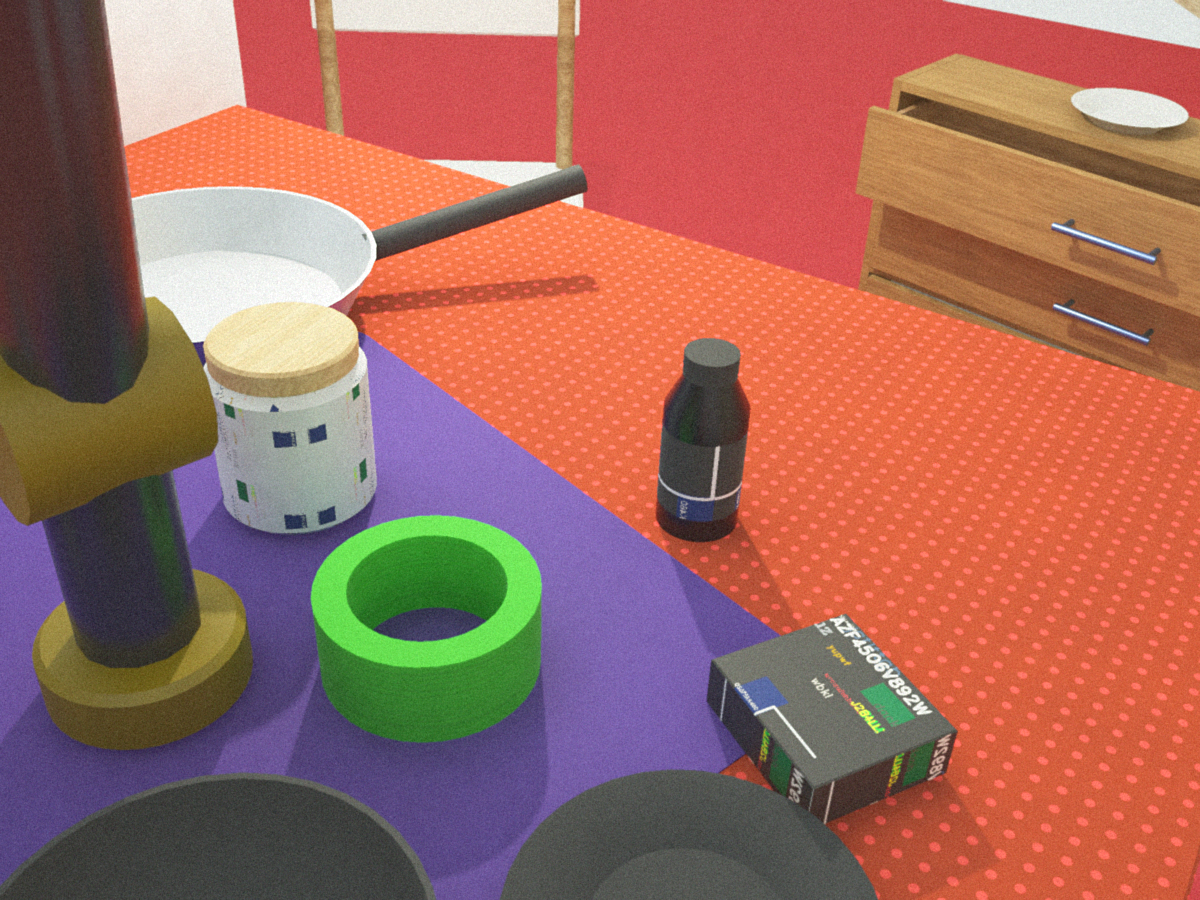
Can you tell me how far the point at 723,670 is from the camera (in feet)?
1.899

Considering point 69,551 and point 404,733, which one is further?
point 404,733

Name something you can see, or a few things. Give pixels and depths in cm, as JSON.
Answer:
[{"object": "box", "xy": [829, 718], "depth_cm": 55.7}, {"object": "jar", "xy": [291, 417], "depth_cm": 64.5}]

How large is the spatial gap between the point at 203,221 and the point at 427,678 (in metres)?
0.547

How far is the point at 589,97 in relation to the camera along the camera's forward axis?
3.748m

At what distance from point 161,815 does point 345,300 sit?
43.0 centimetres

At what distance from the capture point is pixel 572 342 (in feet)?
2.892

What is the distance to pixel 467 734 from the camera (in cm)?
57.9

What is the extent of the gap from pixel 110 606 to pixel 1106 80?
4.157m

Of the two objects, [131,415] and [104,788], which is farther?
[104,788]

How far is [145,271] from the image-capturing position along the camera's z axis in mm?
936

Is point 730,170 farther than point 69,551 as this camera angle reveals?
Yes

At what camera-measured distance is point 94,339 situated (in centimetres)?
46.2

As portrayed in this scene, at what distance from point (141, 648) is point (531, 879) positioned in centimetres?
20.2

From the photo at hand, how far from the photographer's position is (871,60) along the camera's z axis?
13.554ft

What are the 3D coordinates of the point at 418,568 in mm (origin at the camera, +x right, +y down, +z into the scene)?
(-92, 60, 634)

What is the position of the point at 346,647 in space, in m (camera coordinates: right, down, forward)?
(-0.113, 0.088, 0.556)

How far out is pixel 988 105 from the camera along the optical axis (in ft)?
5.503
